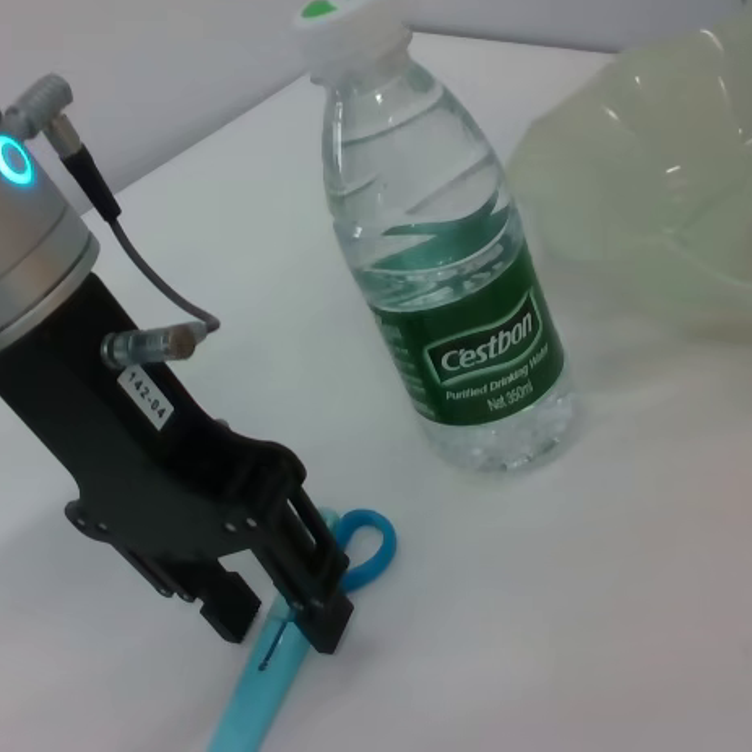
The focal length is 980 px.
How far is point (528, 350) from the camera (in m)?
0.342
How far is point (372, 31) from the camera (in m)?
0.288
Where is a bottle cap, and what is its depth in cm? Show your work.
Location: (348, 25)
Opposite edges: (302, 48), (395, 4)
Apparent span = √((395 − 302)² + (48 − 4)²) = 103 px
True span ≈ 2.9 cm
Distance from the camera = focal length × true span ÷ apparent span = 980 × 2.9 ÷ 103 = 27.6 cm
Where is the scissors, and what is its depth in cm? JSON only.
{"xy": [280, 650], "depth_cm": 33.9}
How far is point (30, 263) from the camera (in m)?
0.251
